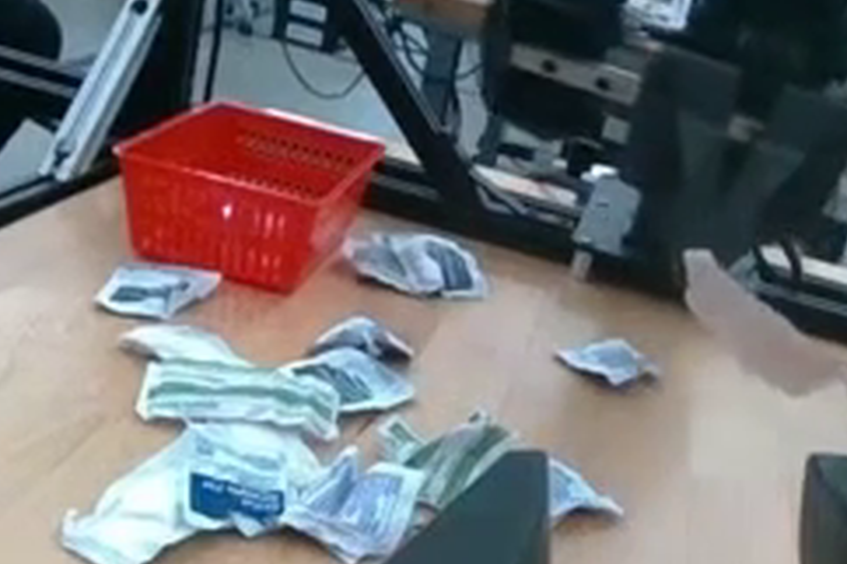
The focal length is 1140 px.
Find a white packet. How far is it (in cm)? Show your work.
Position in the image: (152, 289)
Edge pixels: (103, 290), (211, 290)
Span in the image = 211 − 103 = 108 px
Actual span ≈ 4.9 cm
Depth = focal length × actual span / span in the image = 1140 × 4.9 / 108 = 51.7 cm
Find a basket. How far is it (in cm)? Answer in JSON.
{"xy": [260, 201], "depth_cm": 55.1}
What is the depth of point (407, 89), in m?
0.71
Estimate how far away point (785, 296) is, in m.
0.72
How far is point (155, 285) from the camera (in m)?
0.53
